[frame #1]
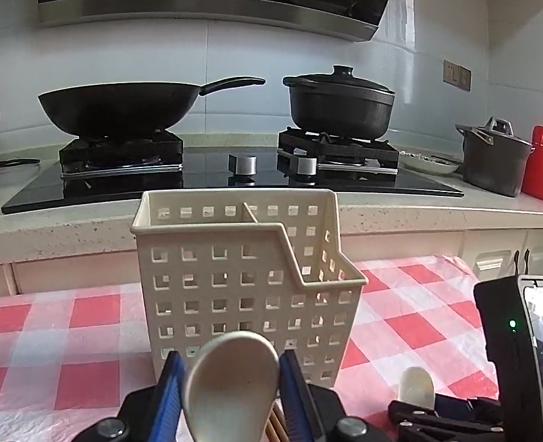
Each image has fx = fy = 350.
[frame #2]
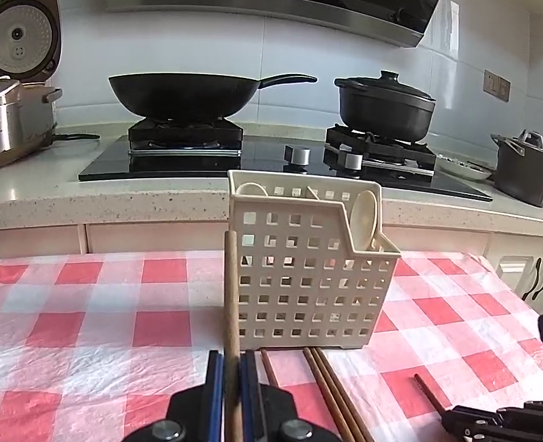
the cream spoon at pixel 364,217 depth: 350 mm
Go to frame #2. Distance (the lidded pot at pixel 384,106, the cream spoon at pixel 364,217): 465 mm
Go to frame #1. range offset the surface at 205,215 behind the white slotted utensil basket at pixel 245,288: 58 mm
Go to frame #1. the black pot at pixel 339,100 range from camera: 665 mm
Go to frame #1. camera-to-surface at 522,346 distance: 122 mm
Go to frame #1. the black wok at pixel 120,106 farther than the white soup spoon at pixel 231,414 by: 399 mm
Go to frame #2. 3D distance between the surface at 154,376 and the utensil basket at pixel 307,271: 157 mm
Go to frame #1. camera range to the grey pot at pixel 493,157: 784 mm
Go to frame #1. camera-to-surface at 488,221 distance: 598 mm
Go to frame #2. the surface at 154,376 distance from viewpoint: 265 mm
